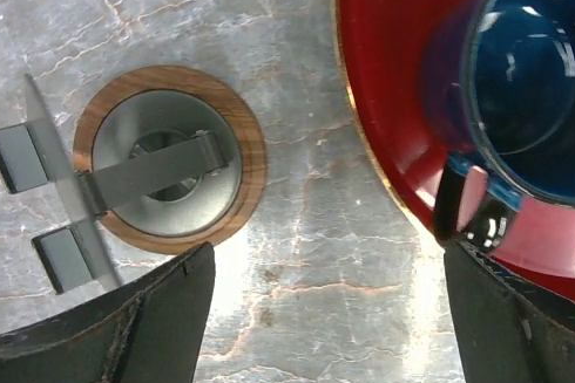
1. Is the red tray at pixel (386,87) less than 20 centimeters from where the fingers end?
yes
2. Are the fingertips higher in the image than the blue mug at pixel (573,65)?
no
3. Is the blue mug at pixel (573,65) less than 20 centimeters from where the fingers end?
yes
